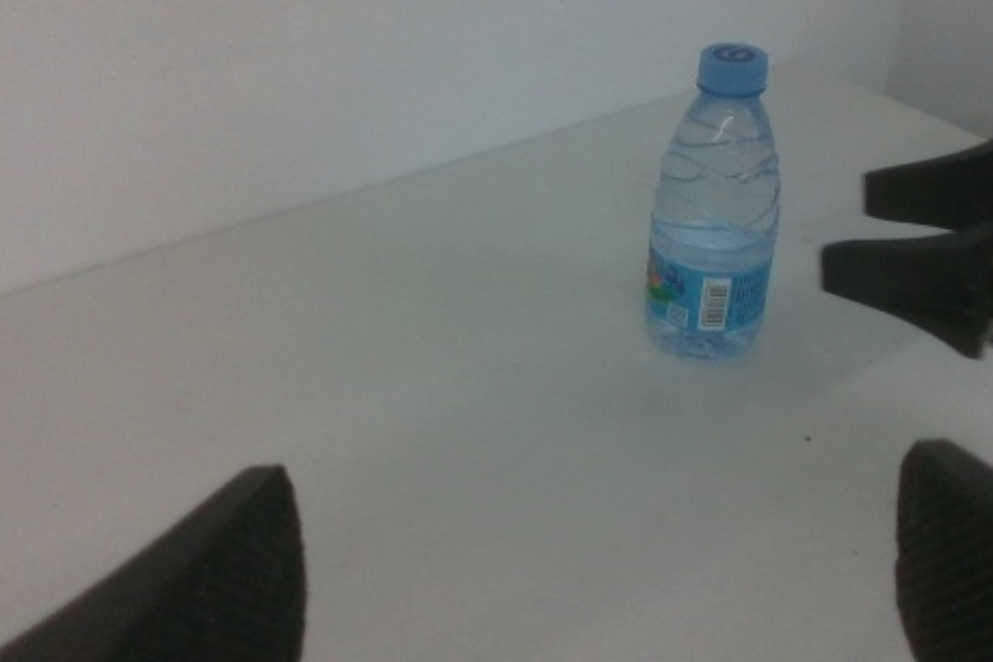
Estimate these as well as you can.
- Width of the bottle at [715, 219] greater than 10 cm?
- no
